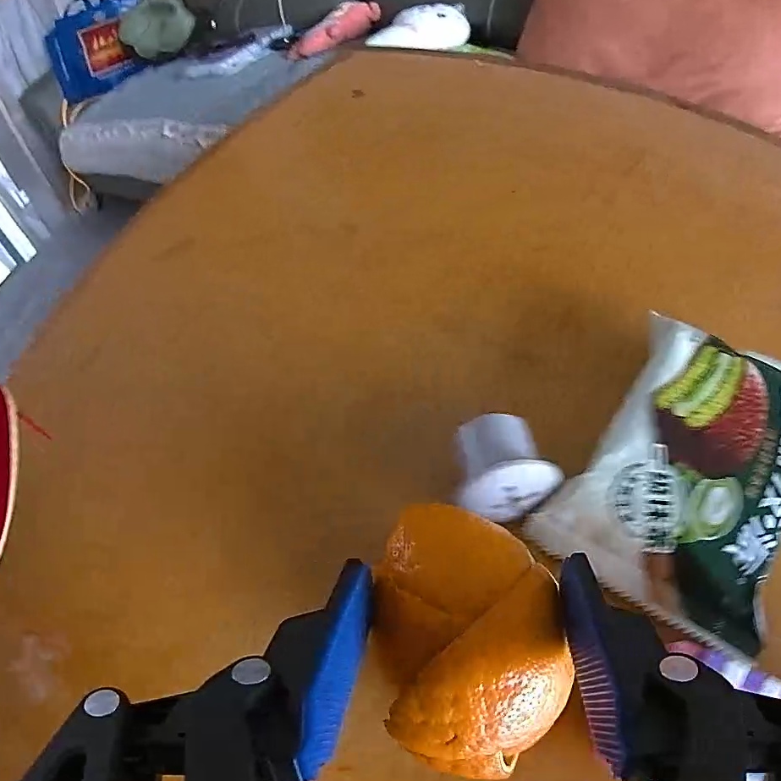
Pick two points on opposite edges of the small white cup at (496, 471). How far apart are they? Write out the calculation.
Physical size ~ 3.5 cm
Edges: (462, 424), (527, 513)
Apparent size = sqrt((527 - 462)**2 + (513 - 424)**2) = 110 px
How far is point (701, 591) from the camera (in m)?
0.134
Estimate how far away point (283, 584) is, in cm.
16.2
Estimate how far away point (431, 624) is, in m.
0.108
